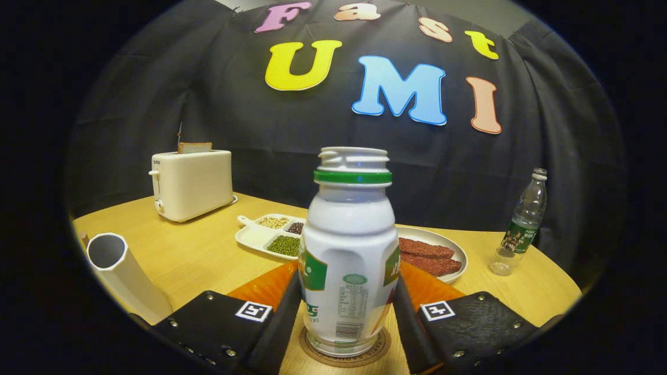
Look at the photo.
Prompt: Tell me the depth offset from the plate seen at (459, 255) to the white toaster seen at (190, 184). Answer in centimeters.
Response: about 6.5 cm

